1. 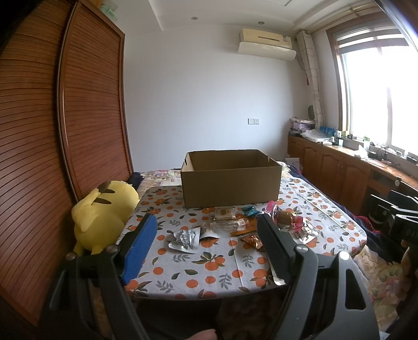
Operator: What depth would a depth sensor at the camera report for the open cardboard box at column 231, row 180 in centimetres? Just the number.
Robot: 45.9
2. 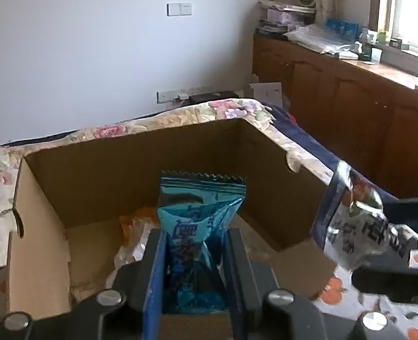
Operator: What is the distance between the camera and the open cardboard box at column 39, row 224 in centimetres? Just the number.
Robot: 30.0
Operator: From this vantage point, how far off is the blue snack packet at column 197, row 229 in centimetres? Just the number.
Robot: 12.2
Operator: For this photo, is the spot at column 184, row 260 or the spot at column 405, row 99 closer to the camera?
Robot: spot at column 184, row 260
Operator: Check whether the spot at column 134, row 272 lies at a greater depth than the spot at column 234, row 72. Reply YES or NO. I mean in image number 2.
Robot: NO
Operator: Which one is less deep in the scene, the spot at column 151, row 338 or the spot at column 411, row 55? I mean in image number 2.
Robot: spot at column 151, row 338
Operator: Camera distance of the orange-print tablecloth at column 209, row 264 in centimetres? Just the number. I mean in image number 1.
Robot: 28.6
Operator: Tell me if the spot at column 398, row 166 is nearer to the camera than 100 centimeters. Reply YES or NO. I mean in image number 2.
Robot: NO
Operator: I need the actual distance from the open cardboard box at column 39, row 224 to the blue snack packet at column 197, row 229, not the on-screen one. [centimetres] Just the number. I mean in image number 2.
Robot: 25.6
